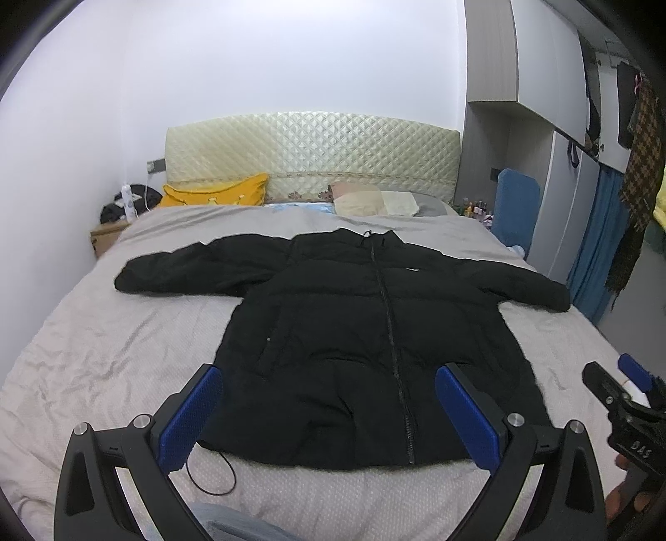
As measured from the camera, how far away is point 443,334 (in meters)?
0.43

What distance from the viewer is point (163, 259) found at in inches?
23.53

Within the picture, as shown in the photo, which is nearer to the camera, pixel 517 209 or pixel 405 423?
pixel 405 423

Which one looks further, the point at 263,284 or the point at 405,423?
the point at 263,284

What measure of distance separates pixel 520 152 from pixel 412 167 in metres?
0.79

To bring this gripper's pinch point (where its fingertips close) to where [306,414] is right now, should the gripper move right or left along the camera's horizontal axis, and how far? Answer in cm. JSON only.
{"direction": "left", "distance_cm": 2.9}

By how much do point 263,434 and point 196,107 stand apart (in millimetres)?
1630

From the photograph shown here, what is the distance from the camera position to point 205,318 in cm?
49.8

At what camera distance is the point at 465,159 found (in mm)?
1298

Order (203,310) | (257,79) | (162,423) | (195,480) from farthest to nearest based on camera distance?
(257,79) > (203,310) > (195,480) > (162,423)

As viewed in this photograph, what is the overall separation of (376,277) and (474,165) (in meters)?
1.35

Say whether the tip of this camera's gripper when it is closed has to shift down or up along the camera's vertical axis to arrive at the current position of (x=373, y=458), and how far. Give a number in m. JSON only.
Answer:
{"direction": "down", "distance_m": 0.164}

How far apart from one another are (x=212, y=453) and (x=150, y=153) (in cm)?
171.9

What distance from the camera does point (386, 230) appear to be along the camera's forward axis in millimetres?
965

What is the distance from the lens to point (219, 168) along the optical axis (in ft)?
3.97

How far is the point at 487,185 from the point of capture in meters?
1.40

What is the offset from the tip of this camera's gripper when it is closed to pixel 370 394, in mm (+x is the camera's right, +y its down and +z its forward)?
(53, 103, 188)

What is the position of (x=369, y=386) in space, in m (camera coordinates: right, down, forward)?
(0.053, 0.131, 0.332)

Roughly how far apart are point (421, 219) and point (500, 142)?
3.345ft

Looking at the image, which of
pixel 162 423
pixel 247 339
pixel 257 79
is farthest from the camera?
pixel 257 79

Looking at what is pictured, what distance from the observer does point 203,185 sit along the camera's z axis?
1.23 meters

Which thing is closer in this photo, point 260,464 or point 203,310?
point 260,464

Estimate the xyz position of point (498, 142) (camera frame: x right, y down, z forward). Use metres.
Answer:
(1.120, -0.991, 1.222)

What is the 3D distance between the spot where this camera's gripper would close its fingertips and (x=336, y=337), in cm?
28.8

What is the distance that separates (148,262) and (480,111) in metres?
1.87

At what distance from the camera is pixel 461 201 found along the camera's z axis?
4.774 ft

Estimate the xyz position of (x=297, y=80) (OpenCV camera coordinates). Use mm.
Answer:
(-178, -1161, 1057)
